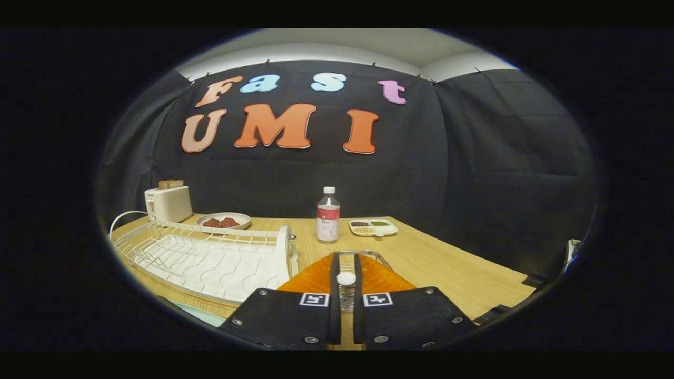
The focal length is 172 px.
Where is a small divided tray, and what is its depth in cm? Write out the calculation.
Position in the image: (373, 226)
Opposite edges: (349, 228), (397, 228)
Size in pixels = 397 - 349 = 48 px
Physical size ~ 16.7 cm
Depth = focal length * physical size / size in pixels = 172 * 16.7 / 48 = 59.8 cm
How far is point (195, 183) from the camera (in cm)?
58.8
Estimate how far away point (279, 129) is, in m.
0.647
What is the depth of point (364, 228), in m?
0.559
